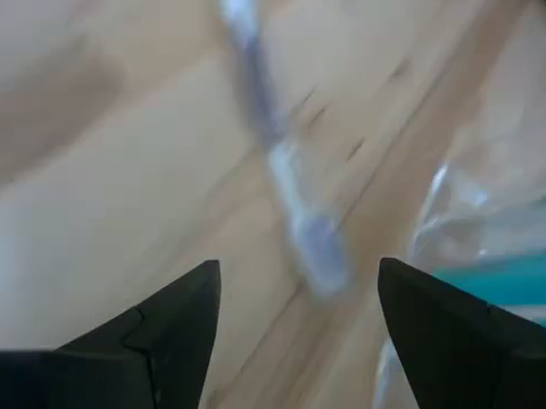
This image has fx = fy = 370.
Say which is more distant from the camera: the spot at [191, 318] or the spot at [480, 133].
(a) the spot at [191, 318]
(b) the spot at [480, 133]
b
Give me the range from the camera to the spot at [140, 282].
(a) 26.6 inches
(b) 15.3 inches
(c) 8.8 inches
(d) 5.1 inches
d
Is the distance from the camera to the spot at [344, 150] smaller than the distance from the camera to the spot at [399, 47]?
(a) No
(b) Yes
b
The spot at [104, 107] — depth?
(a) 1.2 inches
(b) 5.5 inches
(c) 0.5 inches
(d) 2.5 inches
b
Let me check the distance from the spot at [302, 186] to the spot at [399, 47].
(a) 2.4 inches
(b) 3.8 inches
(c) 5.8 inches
c
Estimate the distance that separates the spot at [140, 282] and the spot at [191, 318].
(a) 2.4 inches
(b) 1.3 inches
a
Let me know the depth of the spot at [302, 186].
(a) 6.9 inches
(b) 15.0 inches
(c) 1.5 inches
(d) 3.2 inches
a
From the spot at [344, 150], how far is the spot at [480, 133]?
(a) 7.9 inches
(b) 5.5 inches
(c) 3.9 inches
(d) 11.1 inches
b
